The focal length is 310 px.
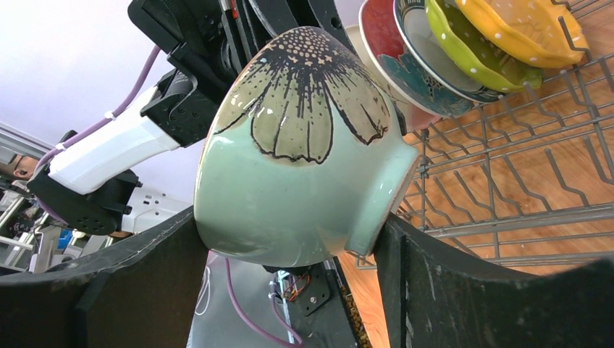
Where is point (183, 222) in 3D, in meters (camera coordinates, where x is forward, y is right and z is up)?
(0.115, -0.044, -0.019)

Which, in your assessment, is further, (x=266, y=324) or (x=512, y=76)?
(x=266, y=324)

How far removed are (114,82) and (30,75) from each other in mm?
150

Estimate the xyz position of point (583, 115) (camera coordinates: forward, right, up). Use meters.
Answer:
(0.376, 0.342, 0.069)

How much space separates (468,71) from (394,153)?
0.31 metres

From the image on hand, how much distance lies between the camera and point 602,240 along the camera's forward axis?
310mm

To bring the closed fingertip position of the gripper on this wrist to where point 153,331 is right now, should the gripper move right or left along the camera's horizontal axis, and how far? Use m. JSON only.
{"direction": "left", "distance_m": 0.038}

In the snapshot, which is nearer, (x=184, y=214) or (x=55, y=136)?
(x=184, y=214)

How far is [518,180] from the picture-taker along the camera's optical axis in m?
0.38

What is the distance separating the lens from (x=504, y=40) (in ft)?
1.06

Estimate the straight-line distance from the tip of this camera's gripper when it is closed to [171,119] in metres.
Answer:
0.21

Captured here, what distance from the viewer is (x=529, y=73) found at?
14.69 inches

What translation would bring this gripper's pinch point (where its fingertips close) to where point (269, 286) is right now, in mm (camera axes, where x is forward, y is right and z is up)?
(514, -67, -225)

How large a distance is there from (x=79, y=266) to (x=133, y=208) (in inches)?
16.33

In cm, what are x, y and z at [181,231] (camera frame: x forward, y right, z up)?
(11.1, -4.4, -2.1)

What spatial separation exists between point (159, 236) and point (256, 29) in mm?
140

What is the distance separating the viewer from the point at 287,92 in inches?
4.16

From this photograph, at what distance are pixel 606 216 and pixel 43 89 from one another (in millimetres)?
924

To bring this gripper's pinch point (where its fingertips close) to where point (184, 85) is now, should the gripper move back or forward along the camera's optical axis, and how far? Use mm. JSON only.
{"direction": "forward", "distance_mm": 147}

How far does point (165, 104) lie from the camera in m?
0.30

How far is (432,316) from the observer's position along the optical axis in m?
0.07

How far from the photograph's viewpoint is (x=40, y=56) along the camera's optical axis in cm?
59.4

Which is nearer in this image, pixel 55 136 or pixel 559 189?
pixel 559 189

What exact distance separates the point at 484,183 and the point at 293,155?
1.348 ft

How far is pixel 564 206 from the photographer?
0.35 metres

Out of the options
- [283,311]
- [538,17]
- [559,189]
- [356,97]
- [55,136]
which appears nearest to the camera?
[356,97]

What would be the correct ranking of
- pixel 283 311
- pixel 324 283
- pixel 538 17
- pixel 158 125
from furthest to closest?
1. pixel 283 311
2. pixel 324 283
3. pixel 538 17
4. pixel 158 125
